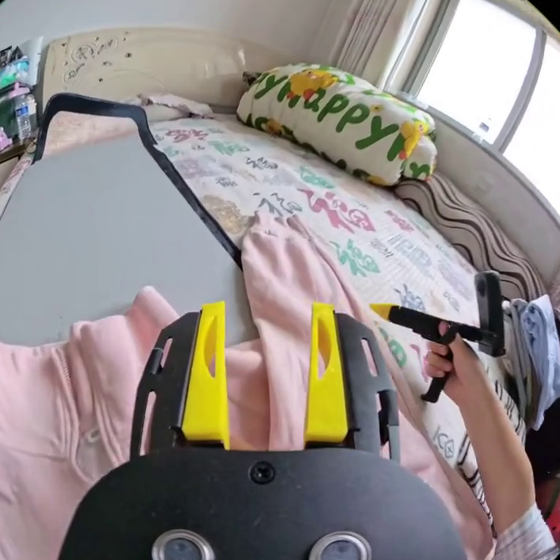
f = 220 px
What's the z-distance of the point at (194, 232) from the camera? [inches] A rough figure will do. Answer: Around 14in.
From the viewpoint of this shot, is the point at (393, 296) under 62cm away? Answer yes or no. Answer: Yes.
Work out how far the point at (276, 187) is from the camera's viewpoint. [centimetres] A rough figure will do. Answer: Around 61cm.
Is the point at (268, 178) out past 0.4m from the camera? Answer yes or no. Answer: Yes.
